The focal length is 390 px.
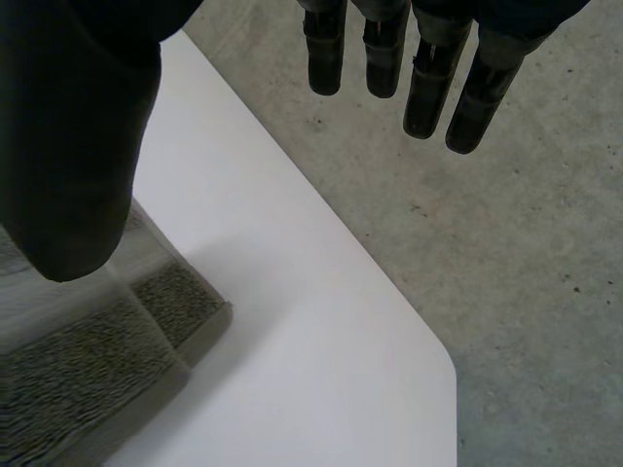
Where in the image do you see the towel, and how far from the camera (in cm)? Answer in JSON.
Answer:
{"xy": [79, 380], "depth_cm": 19.9}

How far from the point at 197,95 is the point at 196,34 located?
0.616 ft

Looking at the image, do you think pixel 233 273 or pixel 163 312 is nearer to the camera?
pixel 163 312

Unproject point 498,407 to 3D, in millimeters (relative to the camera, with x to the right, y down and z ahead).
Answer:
(316, 293, 629)

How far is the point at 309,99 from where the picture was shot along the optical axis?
0.60 m

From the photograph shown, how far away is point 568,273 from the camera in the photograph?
541mm

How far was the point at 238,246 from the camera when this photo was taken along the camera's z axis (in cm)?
38.4

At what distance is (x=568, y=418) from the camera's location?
1.949 ft

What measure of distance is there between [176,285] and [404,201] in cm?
40.3

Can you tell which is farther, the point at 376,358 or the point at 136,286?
the point at 376,358

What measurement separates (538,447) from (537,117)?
525 mm

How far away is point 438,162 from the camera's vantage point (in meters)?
0.56

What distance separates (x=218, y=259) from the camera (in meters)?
0.35

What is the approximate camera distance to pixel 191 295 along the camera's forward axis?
29.5 centimetres

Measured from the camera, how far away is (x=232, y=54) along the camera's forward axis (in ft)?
2.06

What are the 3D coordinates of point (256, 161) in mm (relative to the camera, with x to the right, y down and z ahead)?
(-72, -95, 537)

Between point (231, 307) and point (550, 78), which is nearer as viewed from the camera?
point (231, 307)

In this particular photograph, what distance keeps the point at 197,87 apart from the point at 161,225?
0.969ft
